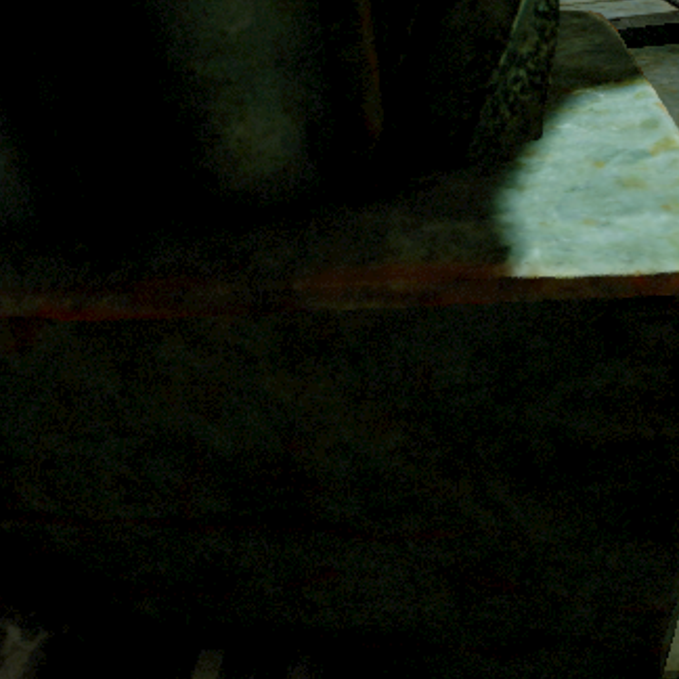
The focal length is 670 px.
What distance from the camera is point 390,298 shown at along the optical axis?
62cm

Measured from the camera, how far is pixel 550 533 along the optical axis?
796 millimetres

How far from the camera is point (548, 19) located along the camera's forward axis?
780 millimetres

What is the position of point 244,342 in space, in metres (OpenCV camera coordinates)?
(-0.09, 0.00, 0.67)

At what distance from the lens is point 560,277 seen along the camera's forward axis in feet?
1.92

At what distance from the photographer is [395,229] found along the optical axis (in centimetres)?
67

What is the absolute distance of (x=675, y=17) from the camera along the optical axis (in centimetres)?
416

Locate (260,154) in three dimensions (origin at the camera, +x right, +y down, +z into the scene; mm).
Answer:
(-81, -196, 696)

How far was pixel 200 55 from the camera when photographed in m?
0.64

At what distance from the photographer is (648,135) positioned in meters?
0.79

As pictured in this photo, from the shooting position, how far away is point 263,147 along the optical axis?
693 millimetres
